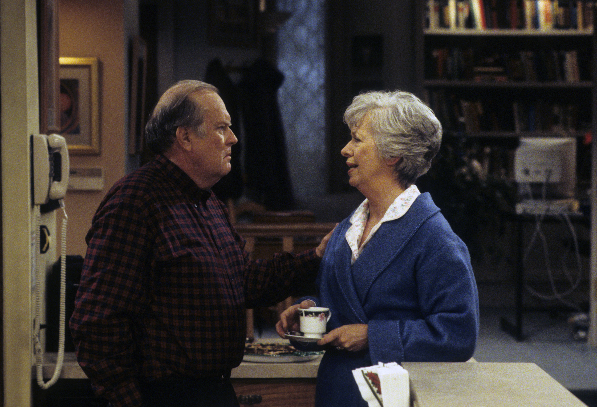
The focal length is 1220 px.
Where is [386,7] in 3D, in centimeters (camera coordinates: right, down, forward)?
(82, -183, 1145)

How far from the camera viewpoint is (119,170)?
7.58 metres

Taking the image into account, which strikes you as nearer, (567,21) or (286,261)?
(286,261)

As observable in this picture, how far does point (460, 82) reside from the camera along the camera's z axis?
37.6 ft

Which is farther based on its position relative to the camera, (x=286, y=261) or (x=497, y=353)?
(x=497, y=353)

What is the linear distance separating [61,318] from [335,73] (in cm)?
733

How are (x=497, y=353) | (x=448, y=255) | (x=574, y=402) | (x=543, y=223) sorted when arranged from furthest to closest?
(x=543, y=223) → (x=497, y=353) → (x=448, y=255) → (x=574, y=402)

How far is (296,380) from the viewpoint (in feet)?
13.9

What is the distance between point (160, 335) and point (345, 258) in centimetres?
52

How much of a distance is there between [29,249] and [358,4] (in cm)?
782

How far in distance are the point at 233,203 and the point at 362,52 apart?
226cm

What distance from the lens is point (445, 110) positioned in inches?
454

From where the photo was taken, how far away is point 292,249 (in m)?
5.32

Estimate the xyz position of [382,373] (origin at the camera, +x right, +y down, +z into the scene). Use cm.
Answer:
(15, 31, 222)

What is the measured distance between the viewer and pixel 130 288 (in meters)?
2.87

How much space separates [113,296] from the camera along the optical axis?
111 inches

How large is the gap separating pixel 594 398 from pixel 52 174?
12.8 feet

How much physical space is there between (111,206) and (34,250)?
120cm

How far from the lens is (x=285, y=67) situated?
36.7 ft

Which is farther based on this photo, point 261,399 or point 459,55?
point 459,55

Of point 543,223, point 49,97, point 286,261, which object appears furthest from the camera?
point 543,223

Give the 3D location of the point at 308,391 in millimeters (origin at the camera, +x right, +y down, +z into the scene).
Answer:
(34, 658, 4266)

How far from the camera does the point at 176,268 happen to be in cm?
298
